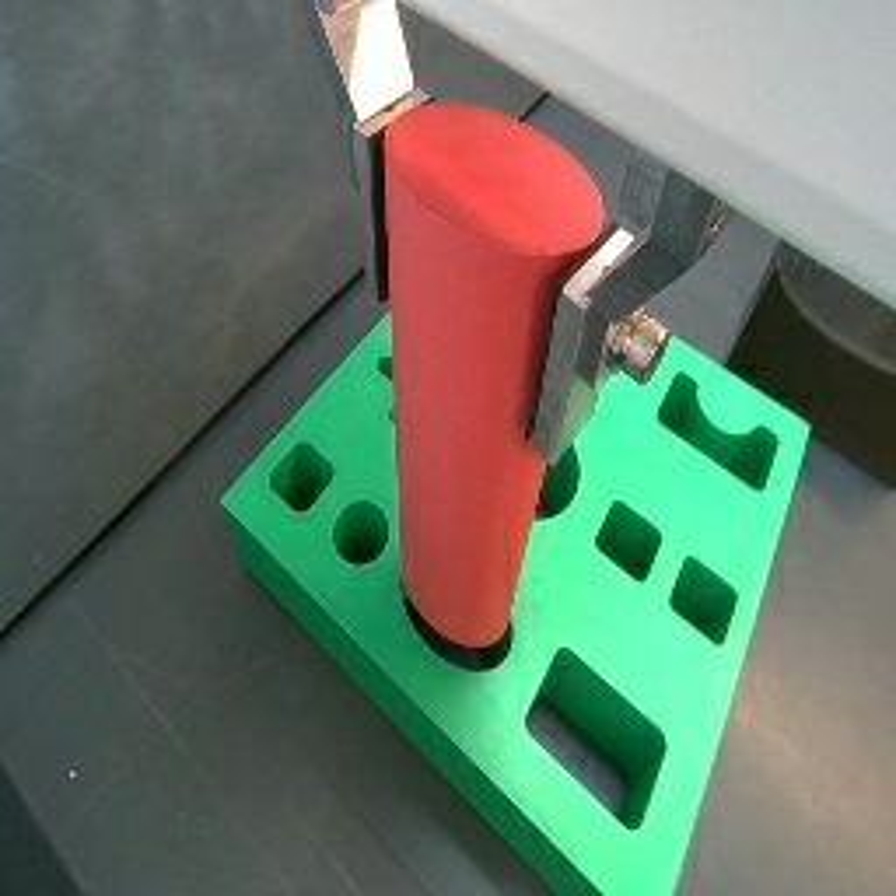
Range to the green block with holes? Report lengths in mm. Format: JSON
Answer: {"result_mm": 282}
